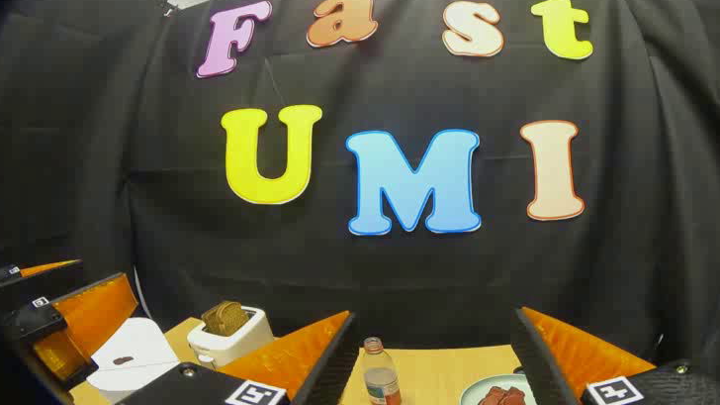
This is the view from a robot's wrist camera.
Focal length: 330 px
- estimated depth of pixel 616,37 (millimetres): 638
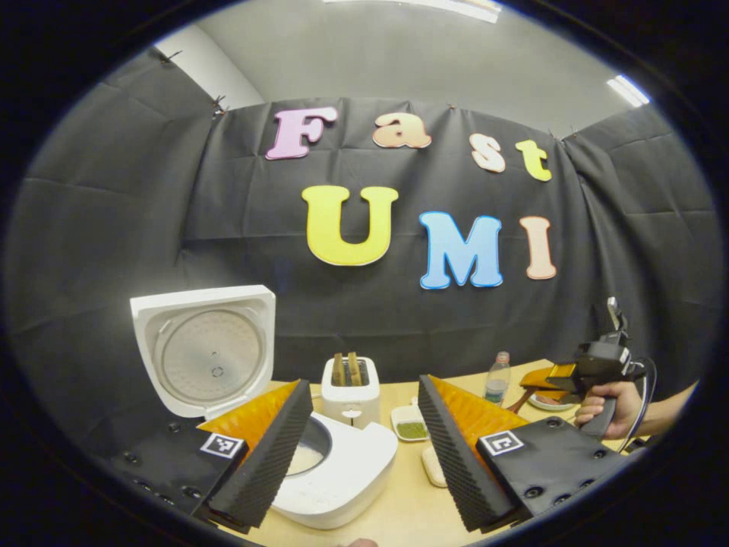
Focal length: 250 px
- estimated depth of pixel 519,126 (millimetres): 904
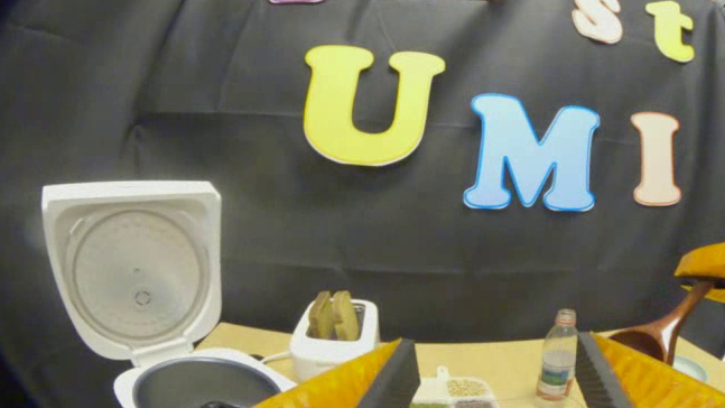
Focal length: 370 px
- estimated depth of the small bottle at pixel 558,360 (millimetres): 467
